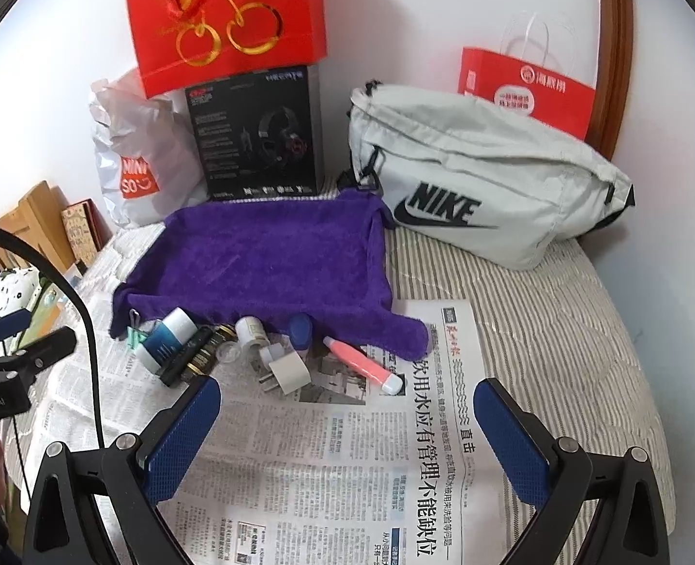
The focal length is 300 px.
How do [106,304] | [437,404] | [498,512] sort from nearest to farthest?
[498,512], [437,404], [106,304]

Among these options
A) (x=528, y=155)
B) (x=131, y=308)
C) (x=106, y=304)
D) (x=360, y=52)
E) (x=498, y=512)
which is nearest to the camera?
(x=498, y=512)

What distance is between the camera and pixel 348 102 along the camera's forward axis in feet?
1.52

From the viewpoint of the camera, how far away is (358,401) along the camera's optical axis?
0.25 metres

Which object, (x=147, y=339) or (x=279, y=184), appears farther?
(x=279, y=184)

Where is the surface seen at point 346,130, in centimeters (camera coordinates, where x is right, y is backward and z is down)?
(-0.1, -50.3, -28.3)

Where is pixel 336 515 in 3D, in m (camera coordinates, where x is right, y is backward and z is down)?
(-0.008, -0.175, 0.177)

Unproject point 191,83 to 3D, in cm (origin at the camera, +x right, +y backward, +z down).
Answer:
(-24.7, -34.9, -32.0)

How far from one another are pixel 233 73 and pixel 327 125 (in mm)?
208

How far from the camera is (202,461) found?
0.662 feet

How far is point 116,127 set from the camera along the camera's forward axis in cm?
29.7

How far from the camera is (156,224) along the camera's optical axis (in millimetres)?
483

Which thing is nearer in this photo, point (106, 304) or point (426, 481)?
point (426, 481)

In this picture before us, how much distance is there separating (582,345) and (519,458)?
31.3cm

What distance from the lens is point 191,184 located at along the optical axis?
480 millimetres

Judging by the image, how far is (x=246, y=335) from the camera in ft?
0.90

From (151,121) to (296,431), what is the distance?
486 mm

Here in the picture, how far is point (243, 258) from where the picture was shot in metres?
0.39

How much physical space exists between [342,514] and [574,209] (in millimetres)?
402

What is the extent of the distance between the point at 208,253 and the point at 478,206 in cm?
37.2

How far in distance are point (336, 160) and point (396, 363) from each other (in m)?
0.42

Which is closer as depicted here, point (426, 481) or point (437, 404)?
point (426, 481)

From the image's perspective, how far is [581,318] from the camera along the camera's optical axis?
301mm
